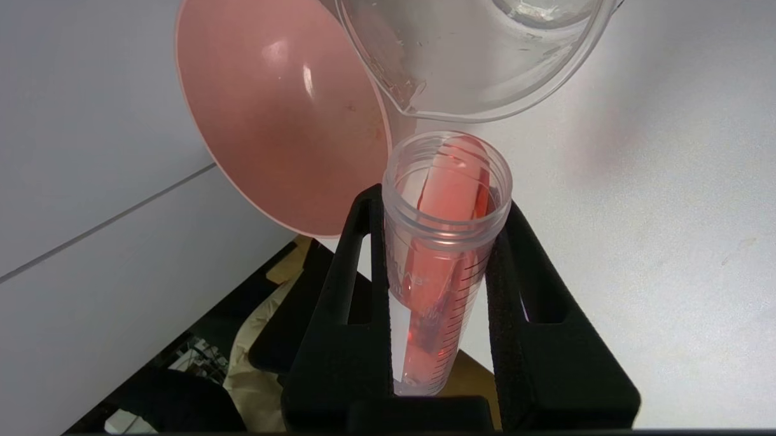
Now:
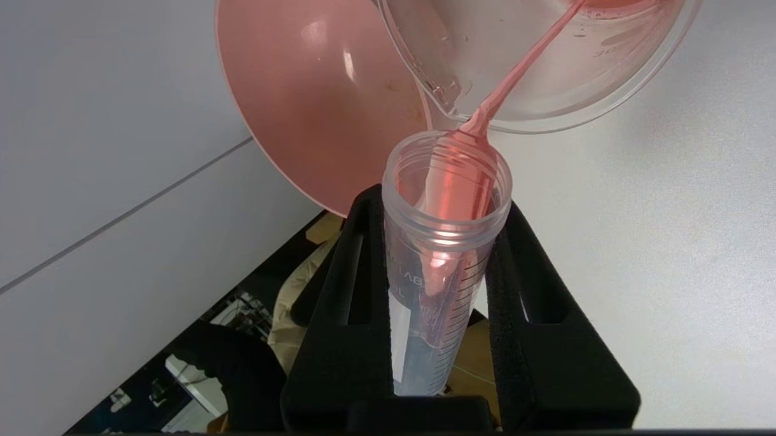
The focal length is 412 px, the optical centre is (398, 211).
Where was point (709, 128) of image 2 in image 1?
[644, 136]
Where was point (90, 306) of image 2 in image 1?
[21, 346]
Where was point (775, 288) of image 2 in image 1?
[714, 288]
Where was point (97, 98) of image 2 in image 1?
[45, 114]
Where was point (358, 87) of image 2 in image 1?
[318, 108]
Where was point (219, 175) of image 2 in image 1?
[175, 203]
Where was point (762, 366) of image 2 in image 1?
[712, 368]
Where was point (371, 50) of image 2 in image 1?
[332, 71]
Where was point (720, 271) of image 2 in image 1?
[666, 274]
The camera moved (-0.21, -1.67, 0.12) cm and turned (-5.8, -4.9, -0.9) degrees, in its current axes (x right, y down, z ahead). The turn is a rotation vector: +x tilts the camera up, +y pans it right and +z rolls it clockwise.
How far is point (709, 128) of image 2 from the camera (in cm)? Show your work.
In image 1: (644, 136)
Lens distortion: small
With the camera's turn undone = (644, 136) rotated by (5.8, 4.9, 0.9) degrees = (703, 91)
Parallax in y = 91 − 128 = -37 px
Pixels from centre = 91 − 211 = -120 px
Depth = (focal length × move down − pixels from centre × move ahead) / parallax = (412 × (-1.67) − (-120) × 0.12) / (-37) = (-688.04 − (-14.4)) / (-37) = -673.64 / (-37) = 18.2 cm
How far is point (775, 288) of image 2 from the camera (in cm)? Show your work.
In image 1: (714, 288)
Lens distortion: small
With the camera's turn undone = (714, 288) rotated by (5.8, 4.9, 0.9) degrees = (768, 255)
Parallax in y = 255 − 288 = -33 px
Pixels from centre = 255 − 211 = 44 px
Depth = (focal length × move down − pixels from centre × move ahead) / parallax = (412 × (-1.67) − 44 × 0.12) / (-33) = (-688.04 − 5.28) / (-33) = -693.32 / (-33) = 21.0 cm
